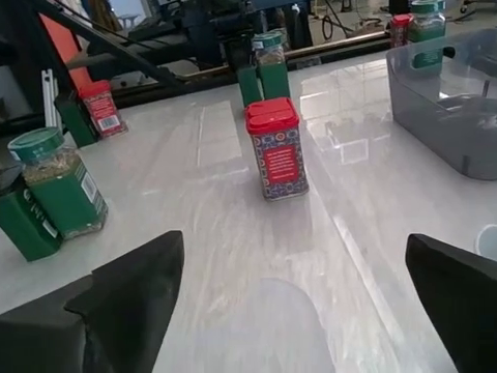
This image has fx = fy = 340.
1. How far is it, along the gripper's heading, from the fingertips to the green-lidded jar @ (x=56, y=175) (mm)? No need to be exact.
Looks like 204 mm.
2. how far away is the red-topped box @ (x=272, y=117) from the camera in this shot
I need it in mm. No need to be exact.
Around 324 mm.
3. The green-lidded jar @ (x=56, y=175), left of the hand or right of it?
Left.
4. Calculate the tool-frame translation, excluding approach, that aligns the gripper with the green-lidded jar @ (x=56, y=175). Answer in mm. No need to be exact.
In the tool frame, pointing the fingers straight at the green-lidded jar @ (x=56, y=175) calls for a shift of 207 mm to the left and 45 mm down.
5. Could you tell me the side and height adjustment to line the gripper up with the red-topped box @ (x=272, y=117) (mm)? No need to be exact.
Just 2 mm to the left and 5 mm up.
